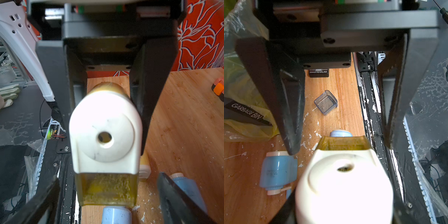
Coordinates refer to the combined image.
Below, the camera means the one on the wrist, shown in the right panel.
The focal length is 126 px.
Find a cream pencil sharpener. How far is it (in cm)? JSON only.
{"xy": [343, 184], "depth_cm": 5.7}
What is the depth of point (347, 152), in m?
0.07
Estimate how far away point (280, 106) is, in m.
0.08
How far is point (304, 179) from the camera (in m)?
0.06
